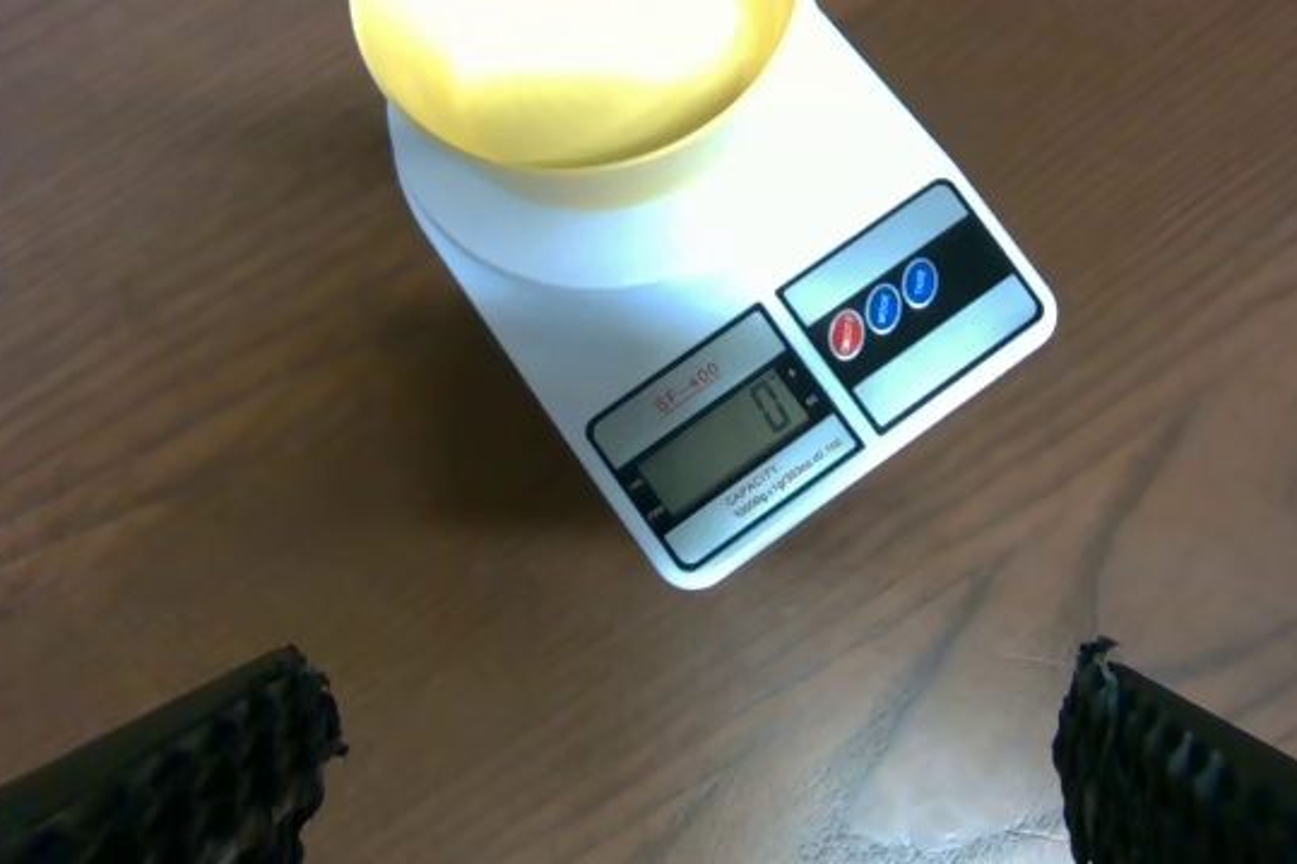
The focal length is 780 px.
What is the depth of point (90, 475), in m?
0.265
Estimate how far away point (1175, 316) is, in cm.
25.8
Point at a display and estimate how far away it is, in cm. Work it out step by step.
Location: (756, 419)
Endpoints: (655, 490), (793, 393)
Size in pixels = sqrt((793 - 655)^2 + (490 - 393)^2) = 169 px
Real size: about 5.2 cm
Distance from the camera = focal length * real size / size in pixels = 780 * 5.2 / 169 = 24.0 cm
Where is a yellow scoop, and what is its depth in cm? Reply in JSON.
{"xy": [569, 85], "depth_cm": 23.8}
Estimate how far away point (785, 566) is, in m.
0.249
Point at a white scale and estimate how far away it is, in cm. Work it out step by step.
Location: (751, 323)
Endpoints: (521, 371), (899, 101)
Size in pixels = sqrt((899 - 521)^2 + (371 - 101)^2) = 465 px
Real size: about 15.0 cm
Distance from the camera = focal length * real size / size in pixels = 780 * 15.0 / 465 = 25.2 cm
